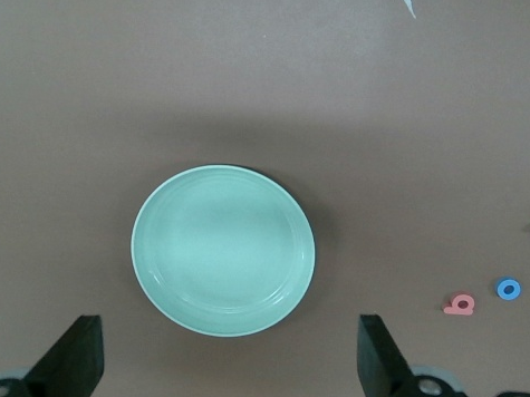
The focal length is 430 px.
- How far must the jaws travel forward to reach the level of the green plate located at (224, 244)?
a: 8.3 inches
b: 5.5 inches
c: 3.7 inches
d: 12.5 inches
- d
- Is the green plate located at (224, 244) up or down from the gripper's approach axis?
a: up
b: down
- b
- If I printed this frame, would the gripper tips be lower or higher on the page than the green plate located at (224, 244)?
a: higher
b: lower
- b
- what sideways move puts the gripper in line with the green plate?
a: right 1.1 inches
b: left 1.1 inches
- b
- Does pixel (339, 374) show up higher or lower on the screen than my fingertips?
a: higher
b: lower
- b
